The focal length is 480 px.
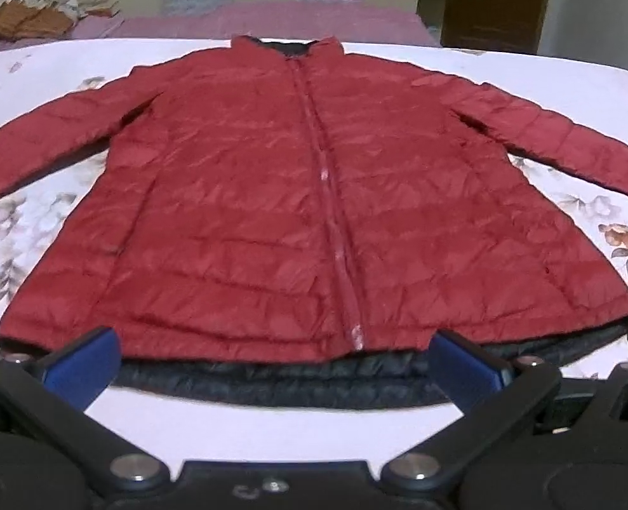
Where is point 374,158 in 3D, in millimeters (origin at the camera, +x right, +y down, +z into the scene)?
(63, -98, 472)

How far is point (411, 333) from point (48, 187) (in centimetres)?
38.2

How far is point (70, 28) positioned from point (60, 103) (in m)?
1.569

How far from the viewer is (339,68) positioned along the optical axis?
0.652 m

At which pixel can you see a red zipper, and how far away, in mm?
(333,221), 387 mm

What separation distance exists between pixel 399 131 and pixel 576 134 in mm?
279

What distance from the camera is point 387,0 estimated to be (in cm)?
241.2

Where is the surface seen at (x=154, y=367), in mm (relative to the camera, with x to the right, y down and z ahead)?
(-100, 73, 281)

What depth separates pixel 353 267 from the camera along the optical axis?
0.345 m

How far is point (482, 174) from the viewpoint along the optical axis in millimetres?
470

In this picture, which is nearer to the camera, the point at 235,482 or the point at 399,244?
the point at 235,482

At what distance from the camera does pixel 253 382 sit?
0.281 m

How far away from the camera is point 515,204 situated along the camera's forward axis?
1.430 ft

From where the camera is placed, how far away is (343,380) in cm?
28.7

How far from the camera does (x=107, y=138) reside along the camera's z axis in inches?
19.65

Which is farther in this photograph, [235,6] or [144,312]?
[235,6]

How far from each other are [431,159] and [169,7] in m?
2.446

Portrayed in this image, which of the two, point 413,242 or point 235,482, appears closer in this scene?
point 235,482

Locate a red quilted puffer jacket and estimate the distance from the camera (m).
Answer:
(288, 221), 0.386 m
